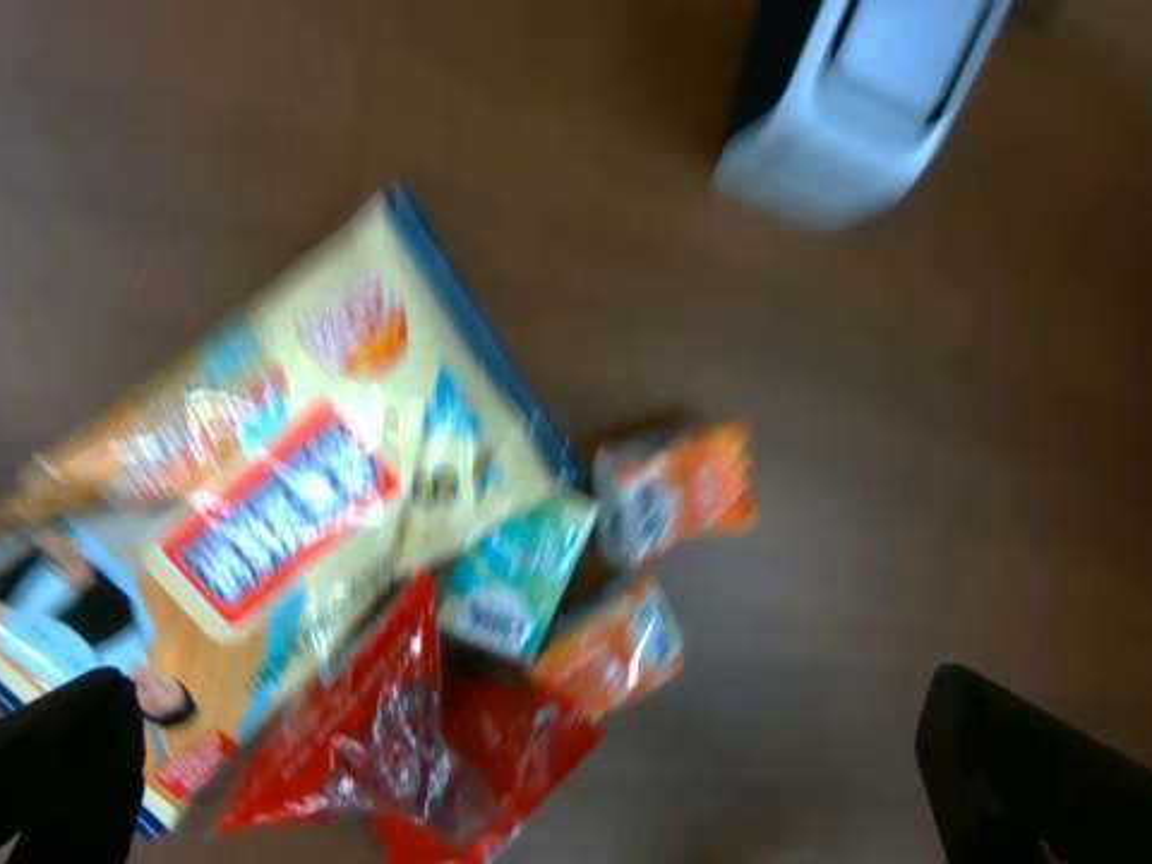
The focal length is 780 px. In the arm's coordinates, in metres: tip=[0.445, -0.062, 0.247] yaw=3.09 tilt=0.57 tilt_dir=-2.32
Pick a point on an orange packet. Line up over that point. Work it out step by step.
Orange packet: at (613, 658)
Spot straight below the gripper: (310, 506)
Gap right in the image ≈ 0.137 m
Gap up in the image ≈ -0.077 m
Image right, in the arm's axes = (cos(yaw), sin(yaw)) = (cos(3.09), sin(3.09)) = (-0.999, 0.052)
Image up, in the arm's axes = (-sin(yaw), cos(yaw)) = (-0.052, -0.999)
Move = gap right × image right + gap up × image up = 0.137 × (-0.999, 0.052) + (-0.077) × (-0.052, -0.999) = (-0.133, 0.084) m
Goal = tip + move = (0.445, -0.062) + (-0.133, 0.084) = (0.312, 0.022) m
Length of the move = √((-0.133)² + 0.084²) = 0.157 m
Lined up to begin with (within 0.02 m)? 0.157 ≥ 0.02, so no
